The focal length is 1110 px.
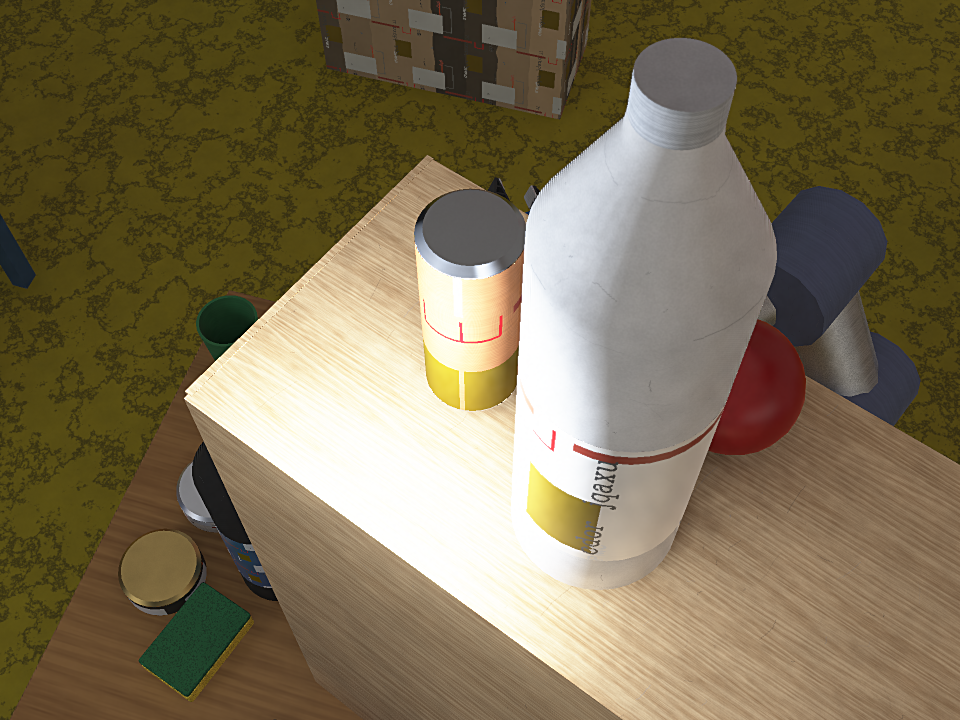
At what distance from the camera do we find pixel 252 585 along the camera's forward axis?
113.8 cm

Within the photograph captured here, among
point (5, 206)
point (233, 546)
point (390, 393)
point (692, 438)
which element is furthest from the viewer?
point (5, 206)

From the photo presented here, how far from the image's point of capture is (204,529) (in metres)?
1.19

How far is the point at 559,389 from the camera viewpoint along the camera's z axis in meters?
0.42

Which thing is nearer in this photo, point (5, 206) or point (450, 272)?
point (450, 272)

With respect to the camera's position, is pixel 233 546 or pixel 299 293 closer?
pixel 299 293

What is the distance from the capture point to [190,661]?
1.10 m

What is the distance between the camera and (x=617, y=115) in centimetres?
276.3

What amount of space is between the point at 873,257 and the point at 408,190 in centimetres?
45.0

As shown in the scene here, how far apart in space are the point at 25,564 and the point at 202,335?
1.19m

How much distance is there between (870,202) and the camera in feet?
8.58

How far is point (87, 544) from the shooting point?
7.131 ft

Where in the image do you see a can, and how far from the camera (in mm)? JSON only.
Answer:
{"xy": [161, 571], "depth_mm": 1140}

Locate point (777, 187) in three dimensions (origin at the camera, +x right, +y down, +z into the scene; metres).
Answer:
(0.706, -0.409, 2.640)

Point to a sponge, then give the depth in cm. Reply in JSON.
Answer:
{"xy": [196, 641], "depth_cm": 111.1}

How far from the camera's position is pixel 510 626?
1.823 feet

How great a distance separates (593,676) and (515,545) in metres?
0.08

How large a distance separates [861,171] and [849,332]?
6.060 feet

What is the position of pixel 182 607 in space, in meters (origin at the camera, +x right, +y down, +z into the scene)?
(-0.302, 0.251, 1.129)
